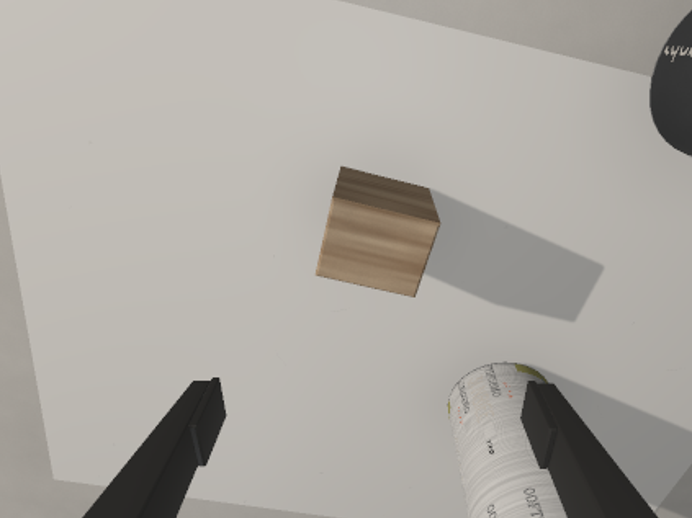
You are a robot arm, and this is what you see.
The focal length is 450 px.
Camera distance of the block at pixel <378, 232>?
A: 18.5 centimeters B: 32.8 centimeters
=> A: 18.5 centimeters
Is it more than 16 centimeters from the camera to the can at pixel <506, 471>?
A: Yes B: No
=> A: Yes
Which object lies further away from the lens, pixel <95, 414> or pixel <555, 33>?
A: pixel <95, 414> B: pixel <555, 33>
=> A: pixel <95, 414>
Now determine: pixel <481, 213> or pixel <589, 41>, which is farther from the camera?
A: pixel <481, 213> B: pixel <589, 41>
=> A: pixel <481, 213>
the depth at pixel <95, 296>?
A: 26.7 centimeters B: 80.2 centimeters C: 38.6 centimeters D: 55.6 centimeters
=> A: 26.7 centimeters
